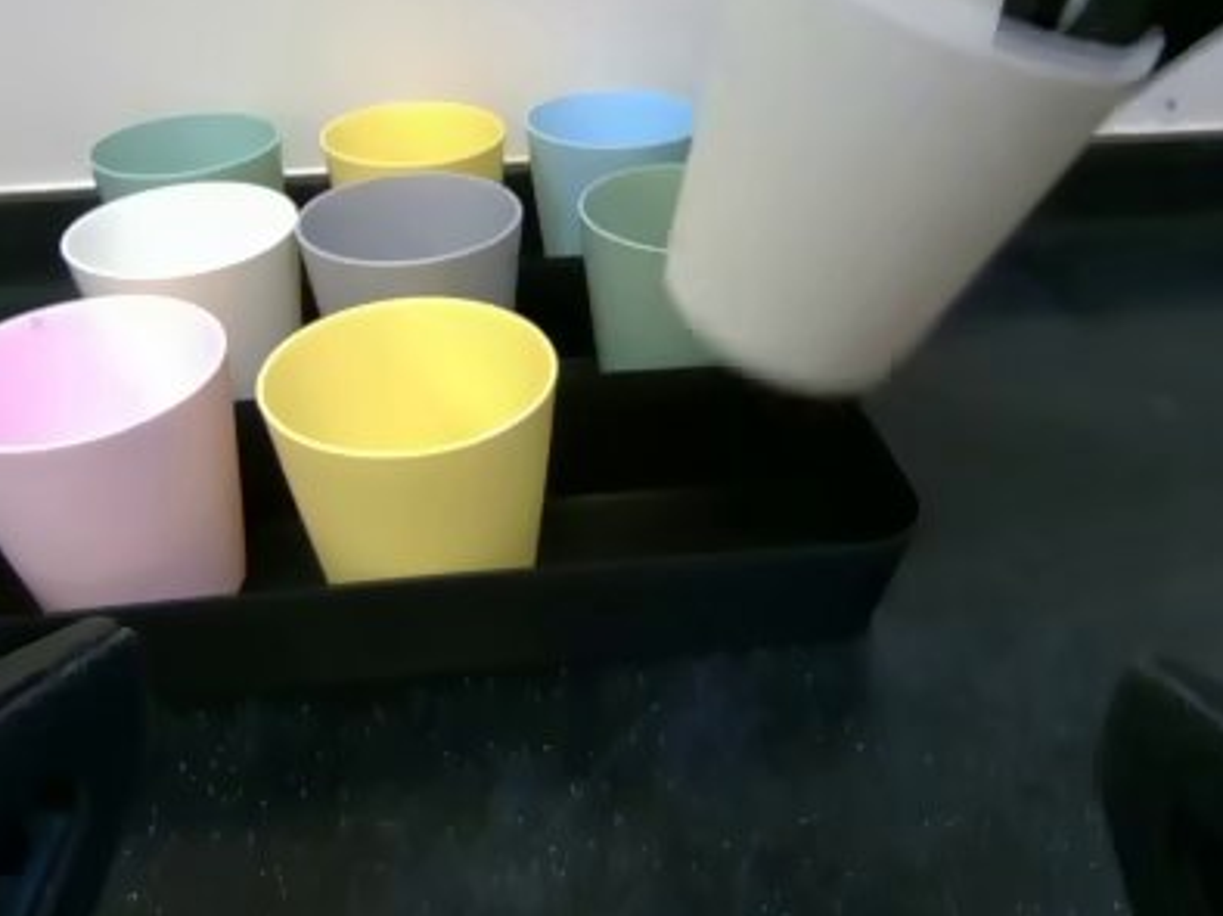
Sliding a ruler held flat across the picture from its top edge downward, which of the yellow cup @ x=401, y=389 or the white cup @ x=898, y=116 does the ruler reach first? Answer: The white cup
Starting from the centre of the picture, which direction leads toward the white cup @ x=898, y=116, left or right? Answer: Right
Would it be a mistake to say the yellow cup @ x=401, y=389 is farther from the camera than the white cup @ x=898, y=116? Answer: No
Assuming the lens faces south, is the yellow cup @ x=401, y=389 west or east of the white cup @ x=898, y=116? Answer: East
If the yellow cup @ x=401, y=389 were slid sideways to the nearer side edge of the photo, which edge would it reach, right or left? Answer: Left
